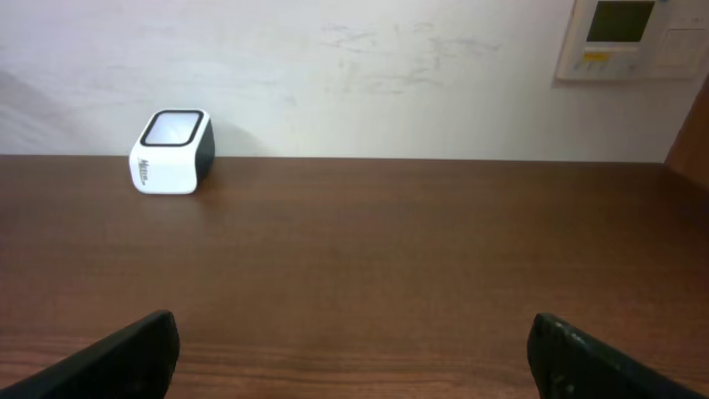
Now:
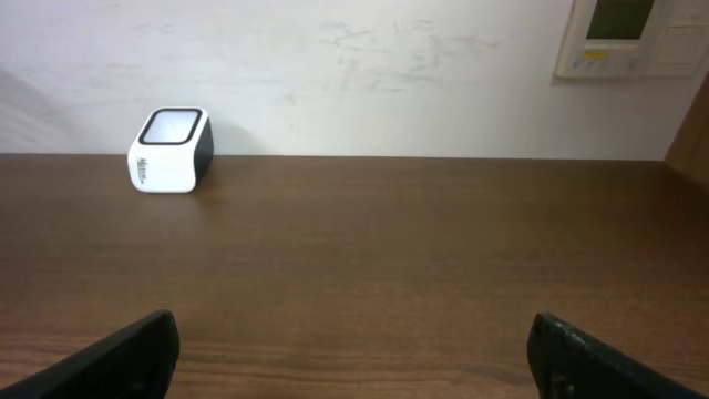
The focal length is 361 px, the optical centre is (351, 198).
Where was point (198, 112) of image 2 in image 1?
[200, 114]
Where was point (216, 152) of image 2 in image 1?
[218, 154]
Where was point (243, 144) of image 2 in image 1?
[244, 146]
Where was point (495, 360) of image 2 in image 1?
[496, 362]
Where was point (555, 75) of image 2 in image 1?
[556, 78]
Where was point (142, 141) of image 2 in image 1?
[143, 142]
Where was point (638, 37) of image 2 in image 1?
[638, 39]
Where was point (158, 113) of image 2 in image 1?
[160, 115]
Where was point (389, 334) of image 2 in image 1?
[390, 336]
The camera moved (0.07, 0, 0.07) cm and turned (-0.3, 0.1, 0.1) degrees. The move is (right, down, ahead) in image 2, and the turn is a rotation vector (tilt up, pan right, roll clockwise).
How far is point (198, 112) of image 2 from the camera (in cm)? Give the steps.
Same point in image 1: (200, 114)
Lens distortion: small
With the camera's turn undone = (200, 114) rotated by (0.3, -0.1, -0.1) degrees = (199, 112)
Shift in x = 199 - 198 = 1 px, too small to triangulate
Depth by eye ~ 54.1 cm
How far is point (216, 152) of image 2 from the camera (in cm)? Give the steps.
Same point in image 1: (218, 154)
Lens distortion: small
With the camera's turn undone = (218, 154) rotated by (0.3, -0.1, -0.1) degrees = (217, 152)
Shift in x = 217 - 216 = 1 px, too small to triangulate
Depth by eye ~ 63.0 cm
